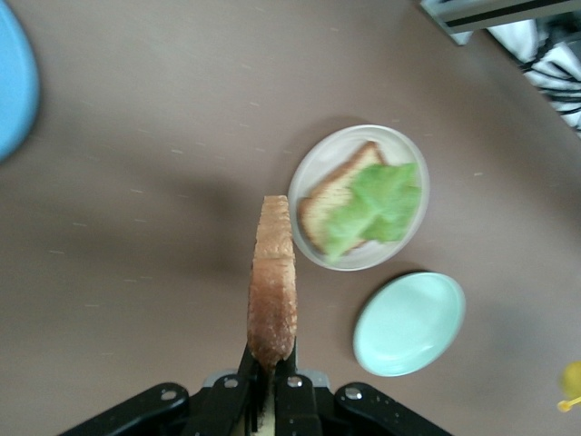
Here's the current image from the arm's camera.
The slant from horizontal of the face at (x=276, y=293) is 49°.
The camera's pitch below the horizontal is 63°.
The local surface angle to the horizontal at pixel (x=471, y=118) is 0°.
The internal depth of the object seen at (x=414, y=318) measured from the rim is 1.2 centimeters.
